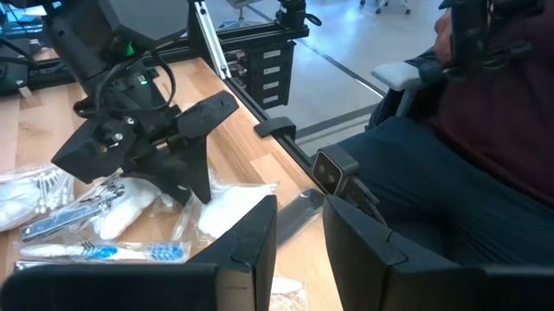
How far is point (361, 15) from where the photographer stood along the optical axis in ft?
11.77

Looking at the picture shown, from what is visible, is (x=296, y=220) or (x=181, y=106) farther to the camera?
(x=181, y=106)

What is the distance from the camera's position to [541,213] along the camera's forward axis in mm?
495

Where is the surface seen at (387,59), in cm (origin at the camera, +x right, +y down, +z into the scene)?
(104.8, -95.9, 269.3)

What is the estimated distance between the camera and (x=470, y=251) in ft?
1.74

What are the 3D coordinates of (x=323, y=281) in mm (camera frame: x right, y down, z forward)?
(43, 119, 270)

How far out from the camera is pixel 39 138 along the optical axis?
39.4cm

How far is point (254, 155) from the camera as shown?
1.280 ft

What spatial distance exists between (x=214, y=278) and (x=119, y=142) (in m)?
0.23

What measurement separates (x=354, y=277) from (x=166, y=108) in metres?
0.25

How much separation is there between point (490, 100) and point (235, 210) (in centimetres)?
56.7

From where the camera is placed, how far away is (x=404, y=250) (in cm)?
6.3

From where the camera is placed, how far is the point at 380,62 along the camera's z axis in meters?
2.62

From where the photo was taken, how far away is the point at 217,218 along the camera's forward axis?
0.31 meters

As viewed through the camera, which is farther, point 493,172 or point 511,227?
point 493,172

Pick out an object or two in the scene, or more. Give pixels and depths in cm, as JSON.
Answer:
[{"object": "seated person", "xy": [485, 147], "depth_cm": 57.7}]

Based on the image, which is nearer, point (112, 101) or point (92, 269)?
point (92, 269)

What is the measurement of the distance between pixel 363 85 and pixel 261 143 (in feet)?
6.94
